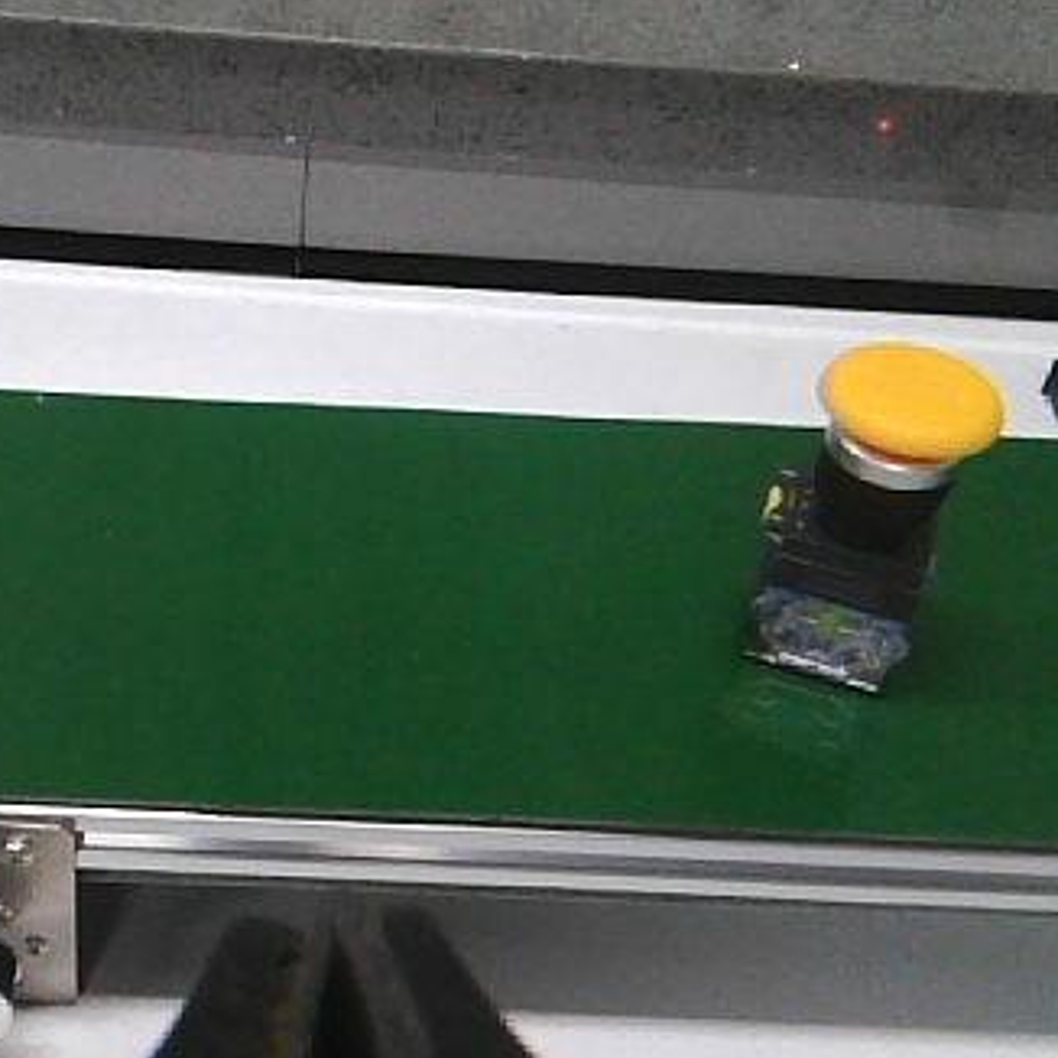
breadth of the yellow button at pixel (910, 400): 0.037 metres
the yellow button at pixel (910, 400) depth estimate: 0.344 metres
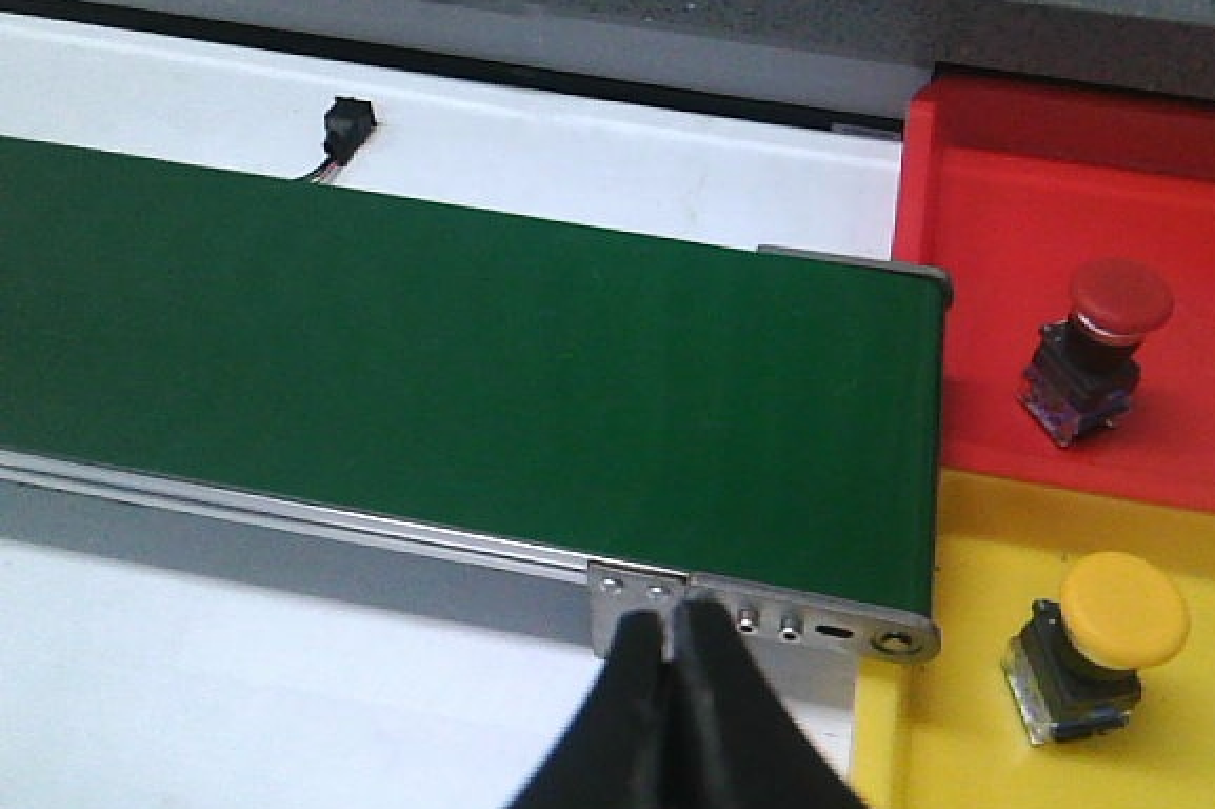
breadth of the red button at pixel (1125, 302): 0.036 metres
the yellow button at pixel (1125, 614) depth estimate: 0.317 metres
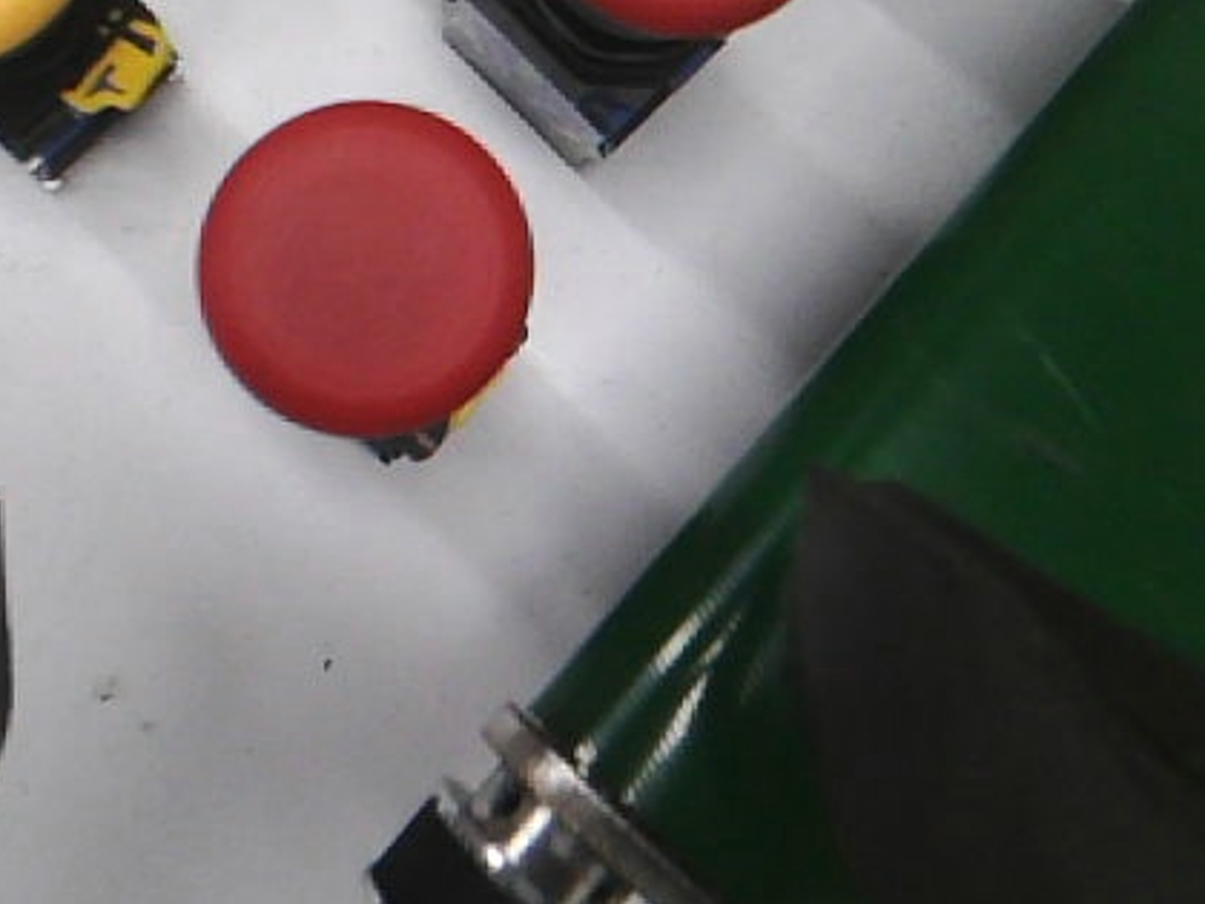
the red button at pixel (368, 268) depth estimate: 0.156 metres
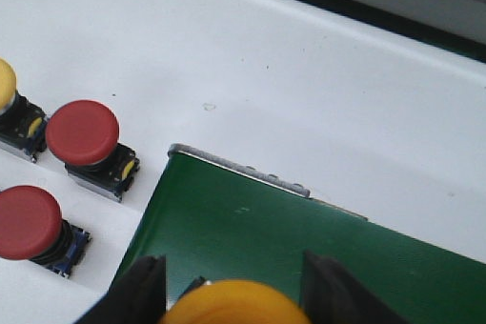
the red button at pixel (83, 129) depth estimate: 0.248 metres
